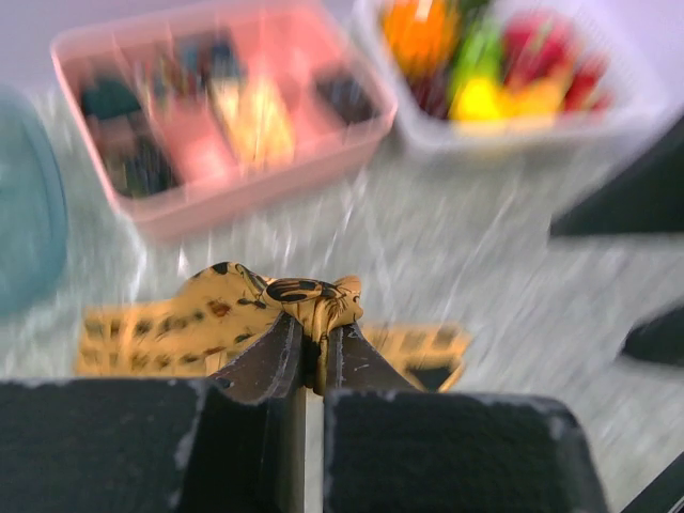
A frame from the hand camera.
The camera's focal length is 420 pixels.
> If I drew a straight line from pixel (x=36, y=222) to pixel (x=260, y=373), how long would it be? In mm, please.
Around 460 millimeters
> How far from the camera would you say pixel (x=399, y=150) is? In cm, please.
Around 54.2 centimeters
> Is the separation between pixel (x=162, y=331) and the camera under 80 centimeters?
Yes
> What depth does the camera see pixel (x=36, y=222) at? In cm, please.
Around 42.7 centimeters
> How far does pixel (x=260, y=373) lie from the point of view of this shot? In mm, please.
Around 82 millimeters
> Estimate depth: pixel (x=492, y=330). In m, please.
Around 0.448 meters
